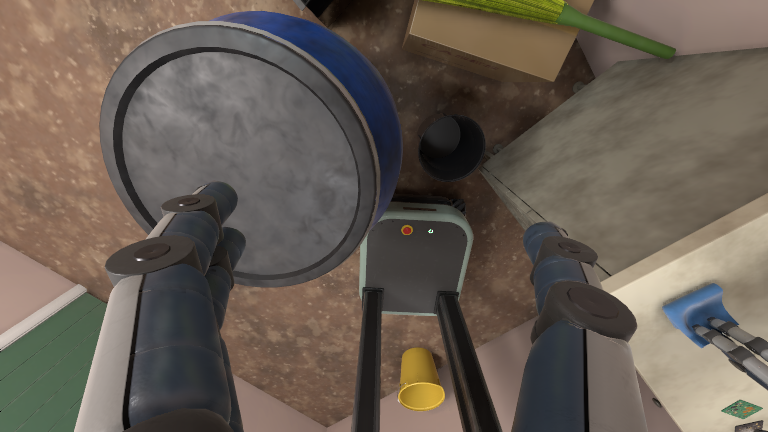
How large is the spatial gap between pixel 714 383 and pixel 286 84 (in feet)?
3.181

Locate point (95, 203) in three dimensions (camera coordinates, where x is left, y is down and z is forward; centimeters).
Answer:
(144.8, -6.3, 136.2)

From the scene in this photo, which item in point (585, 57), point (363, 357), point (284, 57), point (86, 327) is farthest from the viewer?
point (86, 327)

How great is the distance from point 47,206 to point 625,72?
2.559 meters

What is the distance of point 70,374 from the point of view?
4.478 feet

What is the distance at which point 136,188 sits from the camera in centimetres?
44.7

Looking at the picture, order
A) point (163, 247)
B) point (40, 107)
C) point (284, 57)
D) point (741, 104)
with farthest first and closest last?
point (40, 107), point (741, 104), point (284, 57), point (163, 247)

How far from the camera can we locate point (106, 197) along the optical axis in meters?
1.347

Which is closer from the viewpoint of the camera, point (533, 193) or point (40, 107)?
point (533, 193)

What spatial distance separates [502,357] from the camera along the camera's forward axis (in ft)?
5.423

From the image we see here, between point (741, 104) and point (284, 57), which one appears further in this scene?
point (741, 104)

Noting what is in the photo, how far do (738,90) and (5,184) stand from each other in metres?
2.678

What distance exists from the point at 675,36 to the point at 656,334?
0.790 metres

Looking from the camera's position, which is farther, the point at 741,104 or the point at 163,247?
the point at 741,104

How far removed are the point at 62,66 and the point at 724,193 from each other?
204.8cm

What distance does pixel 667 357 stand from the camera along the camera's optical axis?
512mm

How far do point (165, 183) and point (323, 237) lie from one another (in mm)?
268

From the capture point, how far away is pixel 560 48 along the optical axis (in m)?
0.747

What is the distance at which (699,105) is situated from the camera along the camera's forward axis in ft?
1.946

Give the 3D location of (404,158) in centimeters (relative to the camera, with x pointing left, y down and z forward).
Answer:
(-9.5, -26.6, 125.5)

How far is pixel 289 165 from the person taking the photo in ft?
1.409

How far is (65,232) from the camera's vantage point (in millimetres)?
1436

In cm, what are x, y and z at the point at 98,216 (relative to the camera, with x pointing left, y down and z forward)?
(146.7, 0.3, 139.4)
